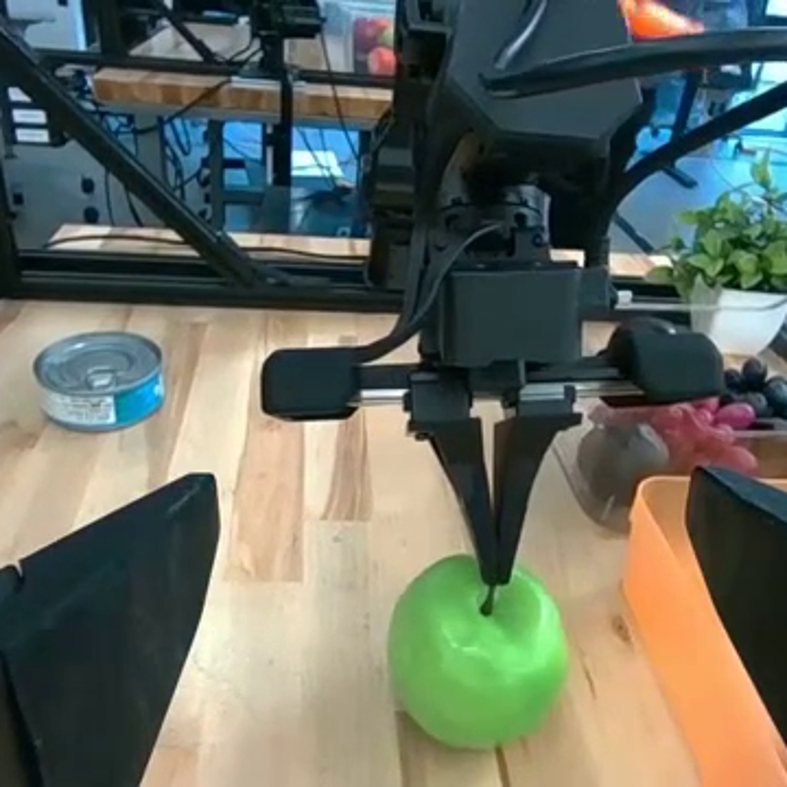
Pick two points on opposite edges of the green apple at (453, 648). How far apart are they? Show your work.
True span ≈ 7.7 cm
Edge pixels: (390, 632), (565, 678)
Span in the image = √((565 - 390)² + (678 - 632)²) = 181 px
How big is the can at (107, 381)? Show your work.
True span ≈ 8.0 cm
Edge pixels: (38, 381), (162, 381)
Span in the image = 162 - 38 = 124 px
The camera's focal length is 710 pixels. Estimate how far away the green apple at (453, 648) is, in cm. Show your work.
Depth = focal length × true span / span in the image = 710 × 7.7 / 181 = 30.2 cm
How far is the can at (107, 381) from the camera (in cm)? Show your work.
Depth = focal length × true span / span in the image = 710 × 8.0 / 124 = 45.8 cm
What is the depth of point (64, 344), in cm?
51.4
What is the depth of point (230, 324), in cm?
63.6
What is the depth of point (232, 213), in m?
2.928
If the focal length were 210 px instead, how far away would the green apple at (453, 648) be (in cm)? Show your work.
Depth = focal length × true span / span in the image = 210 × 7.7 / 181 = 8.9 cm
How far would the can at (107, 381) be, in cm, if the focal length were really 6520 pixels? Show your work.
Depth = focal length × true span / span in the image = 6520 × 8.0 / 124 = 420.6 cm
